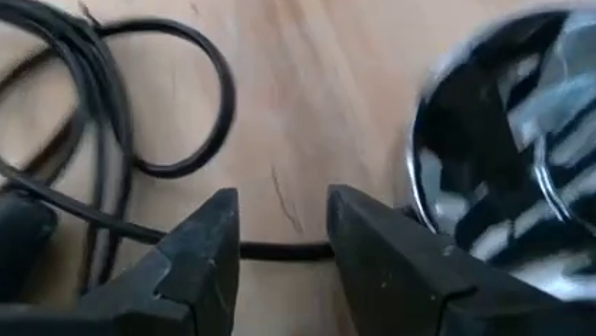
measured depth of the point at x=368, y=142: 13 cm.
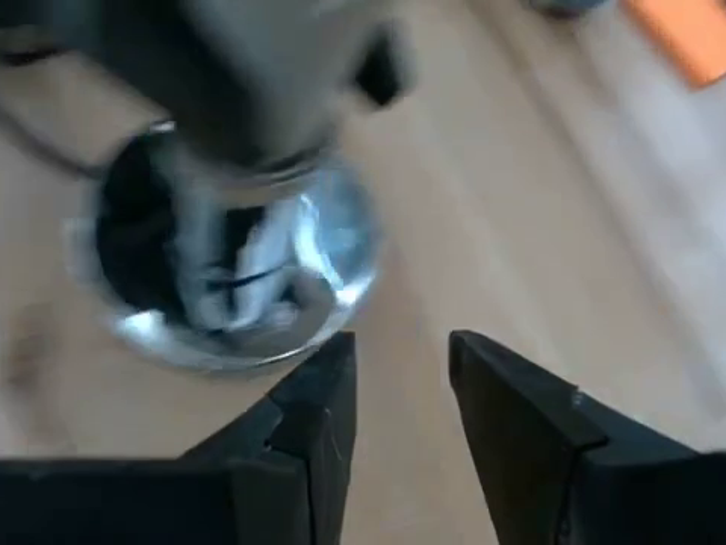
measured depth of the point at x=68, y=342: 16 cm.
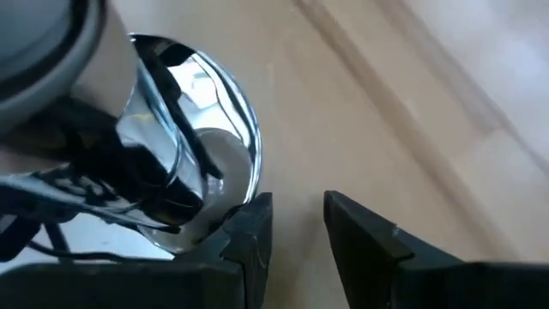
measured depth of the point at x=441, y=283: 4 cm.
